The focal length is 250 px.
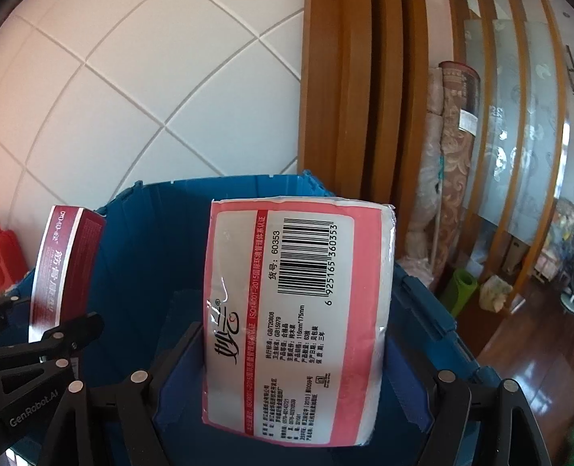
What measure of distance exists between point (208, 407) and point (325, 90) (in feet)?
2.534

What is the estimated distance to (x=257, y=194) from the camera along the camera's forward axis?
21.11 inches

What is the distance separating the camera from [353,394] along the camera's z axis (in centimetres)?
8.3

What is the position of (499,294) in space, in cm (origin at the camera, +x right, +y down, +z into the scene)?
(99.6, 26.0, 82.1)

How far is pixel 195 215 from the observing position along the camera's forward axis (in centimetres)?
53.1

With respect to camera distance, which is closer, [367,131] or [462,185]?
[367,131]

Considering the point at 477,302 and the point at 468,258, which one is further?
the point at 468,258

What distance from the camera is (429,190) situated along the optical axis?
2.809ft

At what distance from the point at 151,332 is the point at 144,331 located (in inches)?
1.13

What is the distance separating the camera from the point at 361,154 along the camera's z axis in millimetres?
735

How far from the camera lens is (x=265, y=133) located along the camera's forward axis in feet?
2.474

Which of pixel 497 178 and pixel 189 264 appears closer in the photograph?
pixel 189 264

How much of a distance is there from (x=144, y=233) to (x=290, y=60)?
2.213ft

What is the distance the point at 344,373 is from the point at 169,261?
56.5 centimetres

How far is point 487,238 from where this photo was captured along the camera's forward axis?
3.461 feet

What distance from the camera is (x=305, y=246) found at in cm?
9.6

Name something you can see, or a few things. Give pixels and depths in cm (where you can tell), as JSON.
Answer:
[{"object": "blue crate", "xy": [146, 232], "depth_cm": 46.8}, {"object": "medicine box", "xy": [65, 264]}]

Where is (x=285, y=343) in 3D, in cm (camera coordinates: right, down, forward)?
(-0.1, 4.3, 9.0)
